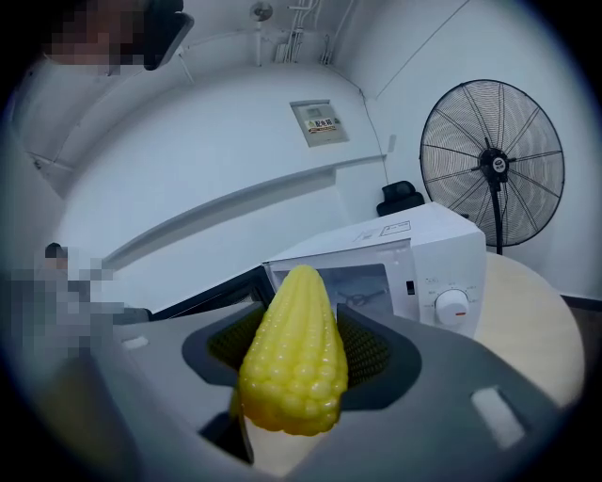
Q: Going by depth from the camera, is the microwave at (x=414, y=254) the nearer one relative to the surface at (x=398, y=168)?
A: yes
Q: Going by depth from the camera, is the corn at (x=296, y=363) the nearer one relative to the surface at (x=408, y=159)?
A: yes
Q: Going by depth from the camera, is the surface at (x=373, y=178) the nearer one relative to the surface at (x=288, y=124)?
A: no
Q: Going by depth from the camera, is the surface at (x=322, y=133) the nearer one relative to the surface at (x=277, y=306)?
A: no
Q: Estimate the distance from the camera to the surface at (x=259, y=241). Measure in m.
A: The surface at (x=259, y=241) sits about 1.182 meters away.
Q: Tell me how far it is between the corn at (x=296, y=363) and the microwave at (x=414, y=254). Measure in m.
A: My estimate is 0.155 meters.
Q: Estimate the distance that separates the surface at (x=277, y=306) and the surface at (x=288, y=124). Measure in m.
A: Best guess: 1.435 meters.
